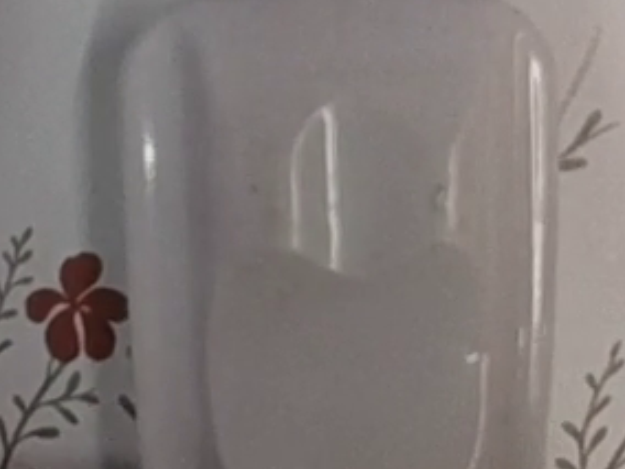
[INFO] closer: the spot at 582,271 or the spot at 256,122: The spot at 256,122.
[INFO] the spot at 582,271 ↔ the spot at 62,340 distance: 3 inches.
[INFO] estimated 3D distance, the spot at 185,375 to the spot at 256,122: 1 inch.
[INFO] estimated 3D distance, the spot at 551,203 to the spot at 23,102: 3 inches.
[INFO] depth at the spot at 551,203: 4 inches.
